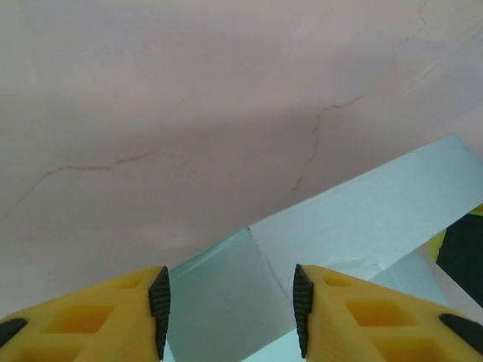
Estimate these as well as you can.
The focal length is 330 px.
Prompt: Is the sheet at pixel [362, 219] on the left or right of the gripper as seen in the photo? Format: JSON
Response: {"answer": "right"}

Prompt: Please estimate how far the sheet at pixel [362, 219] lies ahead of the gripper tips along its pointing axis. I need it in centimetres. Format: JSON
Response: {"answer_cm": 5.2}

